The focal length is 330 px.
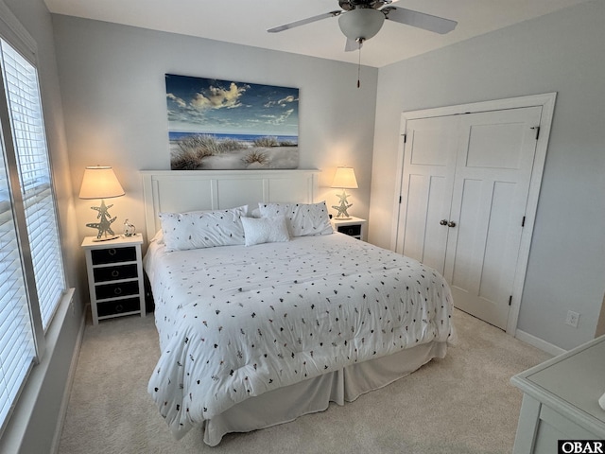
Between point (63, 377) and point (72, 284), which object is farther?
point (72, 284)

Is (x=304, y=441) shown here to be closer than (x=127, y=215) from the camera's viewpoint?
Yes

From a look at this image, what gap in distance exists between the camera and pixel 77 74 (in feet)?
9.64

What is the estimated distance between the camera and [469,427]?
6.35 ft

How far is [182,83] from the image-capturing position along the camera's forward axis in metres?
3.29

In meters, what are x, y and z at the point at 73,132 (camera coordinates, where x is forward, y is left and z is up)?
(3.01, 2.10, 0.86)

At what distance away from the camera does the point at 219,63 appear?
342 centimetres

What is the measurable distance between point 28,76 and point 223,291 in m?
1.78

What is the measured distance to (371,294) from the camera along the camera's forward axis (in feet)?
7.04

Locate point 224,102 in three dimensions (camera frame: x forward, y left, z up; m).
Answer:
(3.50, 0.83, 1.33)

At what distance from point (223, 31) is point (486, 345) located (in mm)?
3697

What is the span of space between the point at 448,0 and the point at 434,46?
109 centimetres

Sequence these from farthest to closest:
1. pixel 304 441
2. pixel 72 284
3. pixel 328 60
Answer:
pixel 328 60 → pixel 72 284 → pixel 304 441

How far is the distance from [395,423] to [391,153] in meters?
3.12

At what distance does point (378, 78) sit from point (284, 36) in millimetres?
1597

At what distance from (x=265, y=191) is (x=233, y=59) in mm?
1437

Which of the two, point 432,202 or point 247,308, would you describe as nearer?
point 247,308

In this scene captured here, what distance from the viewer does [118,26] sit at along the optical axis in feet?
9.83

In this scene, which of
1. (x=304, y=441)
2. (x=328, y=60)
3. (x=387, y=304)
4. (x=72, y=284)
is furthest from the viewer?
(x=328, y=60)

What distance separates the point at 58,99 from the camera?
278cm

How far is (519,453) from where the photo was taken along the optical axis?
102cm

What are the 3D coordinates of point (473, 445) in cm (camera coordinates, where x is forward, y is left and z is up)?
(182, -95, -121)

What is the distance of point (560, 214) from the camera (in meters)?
2.60
